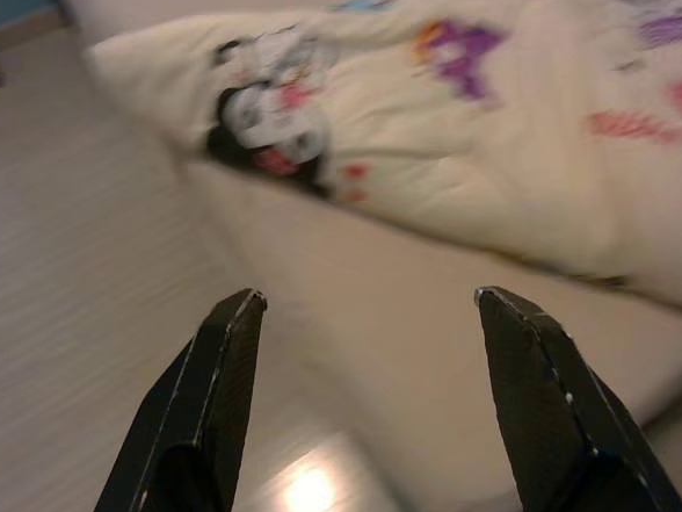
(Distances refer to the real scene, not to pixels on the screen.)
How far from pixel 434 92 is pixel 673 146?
23.3 cm

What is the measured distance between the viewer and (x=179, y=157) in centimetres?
68.7

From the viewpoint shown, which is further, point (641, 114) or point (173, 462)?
point (641, 114)

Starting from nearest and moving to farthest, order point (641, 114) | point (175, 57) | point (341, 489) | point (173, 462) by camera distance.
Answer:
point (173, 462)
point (641, 114)
point (175, 57)
point (341, 489)

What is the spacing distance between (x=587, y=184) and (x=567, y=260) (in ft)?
0.276

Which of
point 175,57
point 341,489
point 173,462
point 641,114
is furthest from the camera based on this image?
point 341,489

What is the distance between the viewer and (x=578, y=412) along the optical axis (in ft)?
0.233

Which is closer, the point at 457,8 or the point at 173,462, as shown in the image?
the point at 173,462

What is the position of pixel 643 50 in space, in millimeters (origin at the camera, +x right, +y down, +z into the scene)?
(390, -265, 614)

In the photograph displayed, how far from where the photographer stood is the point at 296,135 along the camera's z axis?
53.0 cm

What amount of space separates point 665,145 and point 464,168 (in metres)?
0.180

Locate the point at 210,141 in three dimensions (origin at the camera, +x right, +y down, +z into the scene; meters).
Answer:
(-0.165, -0.146, 0.604)

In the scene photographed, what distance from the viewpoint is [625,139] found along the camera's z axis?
0.445m

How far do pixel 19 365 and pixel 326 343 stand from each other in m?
0.790

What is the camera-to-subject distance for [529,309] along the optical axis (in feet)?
0.317

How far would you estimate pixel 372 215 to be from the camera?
584 mm

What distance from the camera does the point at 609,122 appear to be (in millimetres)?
454

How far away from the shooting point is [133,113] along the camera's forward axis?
0.650 metres

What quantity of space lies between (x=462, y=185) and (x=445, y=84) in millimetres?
118

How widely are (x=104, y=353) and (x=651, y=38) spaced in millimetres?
1060

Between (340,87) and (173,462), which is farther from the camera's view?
(340,87)

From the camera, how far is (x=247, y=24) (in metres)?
0.533

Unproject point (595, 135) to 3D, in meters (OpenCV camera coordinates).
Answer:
(0.245, -0.116, 0.458)
